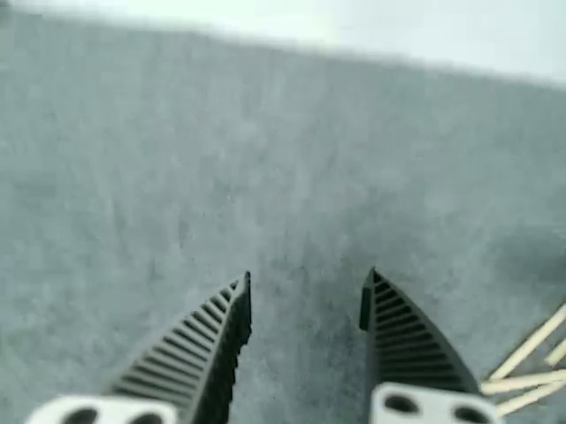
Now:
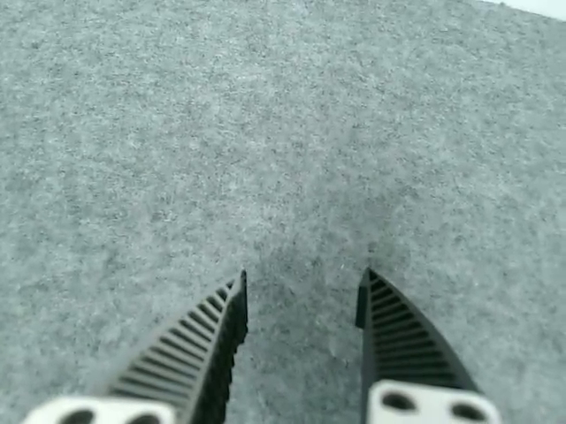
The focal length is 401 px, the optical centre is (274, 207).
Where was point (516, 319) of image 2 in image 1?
[451, 282]
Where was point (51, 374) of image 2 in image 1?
[101, 338]
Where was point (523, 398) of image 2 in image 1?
[461, 343]
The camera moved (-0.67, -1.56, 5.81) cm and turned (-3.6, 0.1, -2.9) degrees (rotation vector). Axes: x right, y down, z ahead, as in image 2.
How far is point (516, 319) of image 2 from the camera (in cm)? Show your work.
Match in image 1: (451, 282)
Lens distortion: small
Corrected for the turn = (451, 282) rotated by (3.6, -0.1, 2.9) degrees = (445, 265)
Parallax in x = 445 - 516 = -71 px
Pixels from centre = 445 - 274 = 171 px
Depth = (focal length × move right - pixels from centre × move ahead) / parallax = (401 × (-0.67) - 171 × 5.81) / (-71) = (-268.67 - 993.51) / (-71) = -1262.18 / (-71) = 17.8 cm
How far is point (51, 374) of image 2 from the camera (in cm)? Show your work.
Match in image 1: (101, 338)
Lens distortion: small
Corrected for the turn = (101, 338) rotated by (3.6, -0.1, 2.9) degrees = (98, 302)
Parallax in y = 302 - 374 = -72 px
Pixels from centre = 302 - 207 = 95 px
Depth = (focal length × move down - pixels from centre × move ahead) / parallax = (401 × (-1.56) - 95 × 5.81) / (-72) = (-625.56 - 551.95) / (-72) = -1177.51 / (-72) = 16.4 cm
